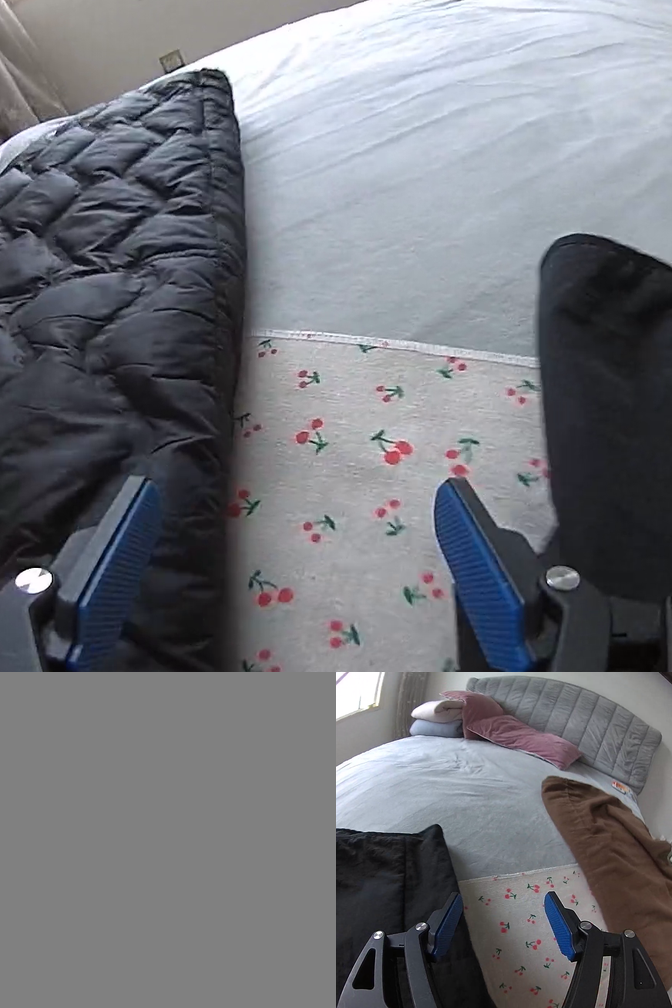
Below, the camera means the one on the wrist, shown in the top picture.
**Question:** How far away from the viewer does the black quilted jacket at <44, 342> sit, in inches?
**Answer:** 7.0

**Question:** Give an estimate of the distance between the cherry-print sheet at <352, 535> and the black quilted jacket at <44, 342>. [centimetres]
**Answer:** 15.1

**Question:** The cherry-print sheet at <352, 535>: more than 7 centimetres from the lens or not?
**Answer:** yes

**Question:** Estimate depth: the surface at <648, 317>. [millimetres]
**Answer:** 156

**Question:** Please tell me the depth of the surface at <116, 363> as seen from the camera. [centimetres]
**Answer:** 17.1

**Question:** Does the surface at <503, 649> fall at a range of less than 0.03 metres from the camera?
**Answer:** no

